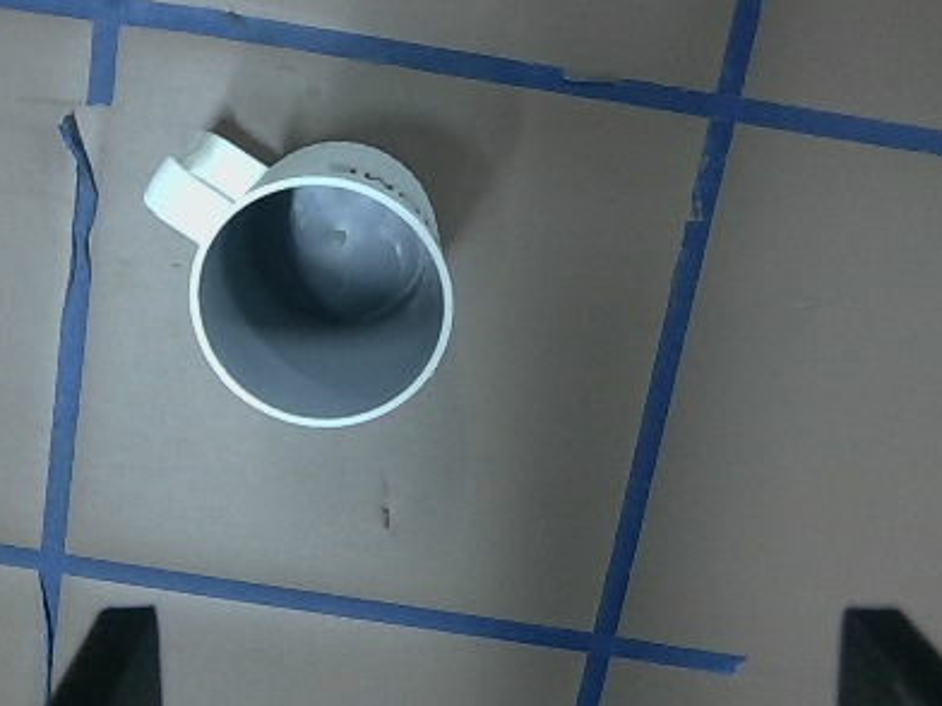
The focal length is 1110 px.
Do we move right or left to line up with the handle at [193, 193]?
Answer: left
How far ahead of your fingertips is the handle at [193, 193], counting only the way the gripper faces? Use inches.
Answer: 8.1 in
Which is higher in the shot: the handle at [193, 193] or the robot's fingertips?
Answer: the handle at [193, 193]
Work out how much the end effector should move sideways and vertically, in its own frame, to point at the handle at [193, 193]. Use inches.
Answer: left by 3.2 in, up by 1.9 in
